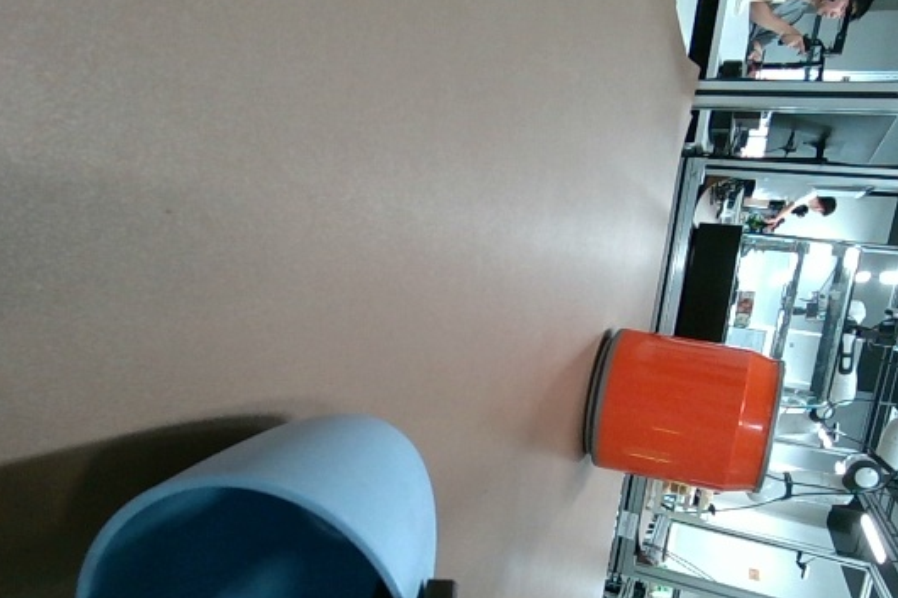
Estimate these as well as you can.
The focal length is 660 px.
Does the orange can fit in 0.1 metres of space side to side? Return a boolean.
False
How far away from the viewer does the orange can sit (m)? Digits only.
0.737
